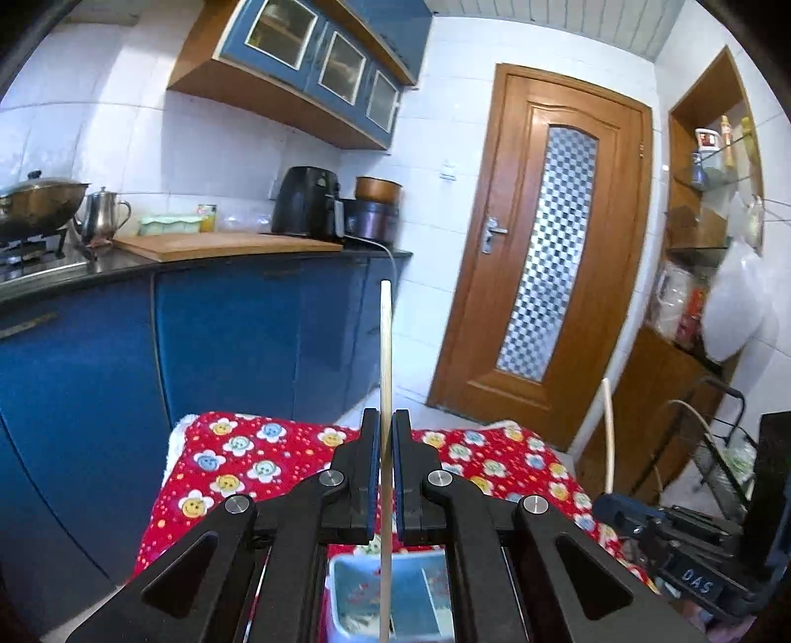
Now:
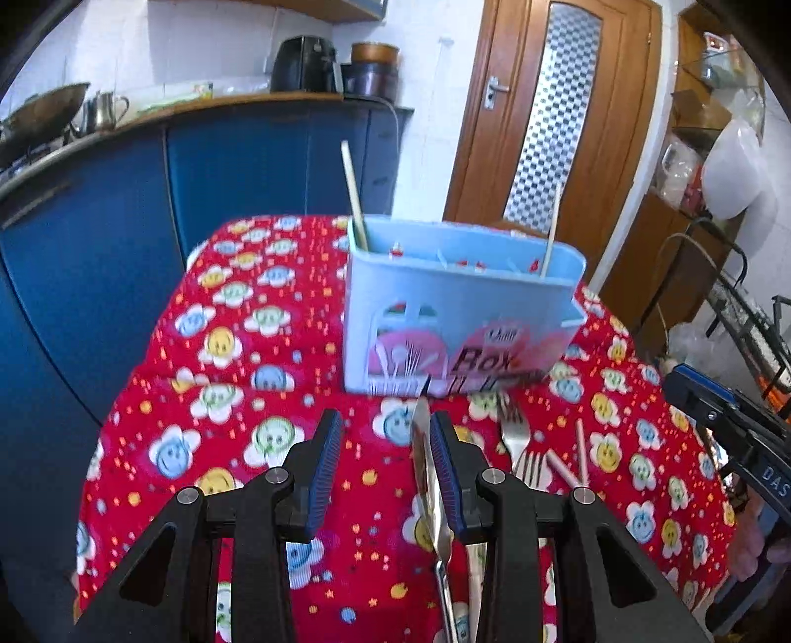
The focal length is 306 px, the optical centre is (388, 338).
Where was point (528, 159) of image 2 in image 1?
[523, 305]
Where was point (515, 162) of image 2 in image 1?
[510, 309]
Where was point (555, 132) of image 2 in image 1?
[551, 274]
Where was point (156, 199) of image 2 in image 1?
[142, 351]
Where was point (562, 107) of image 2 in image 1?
[559, 245]
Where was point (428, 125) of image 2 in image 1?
[426, 271]
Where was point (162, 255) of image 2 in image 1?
[146, 407]
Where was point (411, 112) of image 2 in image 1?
[409, 256]
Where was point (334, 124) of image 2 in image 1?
[330, 276]
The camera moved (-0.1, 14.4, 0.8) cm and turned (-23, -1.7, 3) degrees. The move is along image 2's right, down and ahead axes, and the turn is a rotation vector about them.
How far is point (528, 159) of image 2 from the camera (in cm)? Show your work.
In image 1: (523, 305)
Lens distortion: too large to triangulate
Depth ~ 115.5 cm
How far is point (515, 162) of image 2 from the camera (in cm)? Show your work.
In image 1: (510, 309)
Lens distortion: too large to triangulate
Depth ~ 119.2 cm
